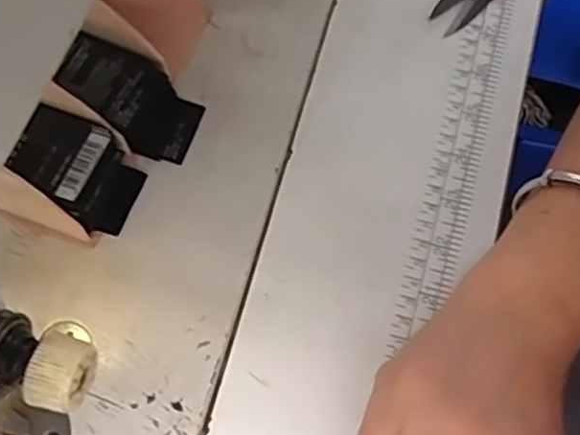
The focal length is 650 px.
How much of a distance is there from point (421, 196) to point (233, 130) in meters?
0.102

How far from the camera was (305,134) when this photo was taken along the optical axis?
1.117ft

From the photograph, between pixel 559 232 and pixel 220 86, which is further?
pixel 220 86

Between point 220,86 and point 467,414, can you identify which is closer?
point 467,414

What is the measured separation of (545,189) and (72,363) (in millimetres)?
207

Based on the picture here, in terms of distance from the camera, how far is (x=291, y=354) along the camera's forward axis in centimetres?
30.2

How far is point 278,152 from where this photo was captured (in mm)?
338

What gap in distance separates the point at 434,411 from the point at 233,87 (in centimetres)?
20.5

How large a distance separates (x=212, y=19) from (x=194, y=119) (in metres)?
0.061

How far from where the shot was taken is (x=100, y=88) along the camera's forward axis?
0.316 metres

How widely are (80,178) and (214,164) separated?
7.1 cm

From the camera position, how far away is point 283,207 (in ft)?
1.075

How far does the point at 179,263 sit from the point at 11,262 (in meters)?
0.080

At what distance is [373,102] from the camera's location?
0.347 meters

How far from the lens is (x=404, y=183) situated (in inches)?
13.05

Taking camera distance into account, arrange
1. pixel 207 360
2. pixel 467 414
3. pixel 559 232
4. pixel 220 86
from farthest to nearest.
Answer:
1. pixel 220 86
2. pixel 207 360
3. pixel 559 232
4. pixel 467 414

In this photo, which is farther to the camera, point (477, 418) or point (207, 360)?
point (207, 360)

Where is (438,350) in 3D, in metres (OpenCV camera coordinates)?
(0.055, 0.049, 0.237)

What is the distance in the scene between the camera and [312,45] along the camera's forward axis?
0.359 meters

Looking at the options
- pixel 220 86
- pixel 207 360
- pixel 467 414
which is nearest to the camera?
pixel 467 414

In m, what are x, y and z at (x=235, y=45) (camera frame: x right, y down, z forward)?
(-0.029, -0.092, 0.360)

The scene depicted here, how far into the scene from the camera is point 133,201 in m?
0.327

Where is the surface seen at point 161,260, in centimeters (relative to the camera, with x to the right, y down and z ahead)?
(-6.2, 2.1, 31.8)
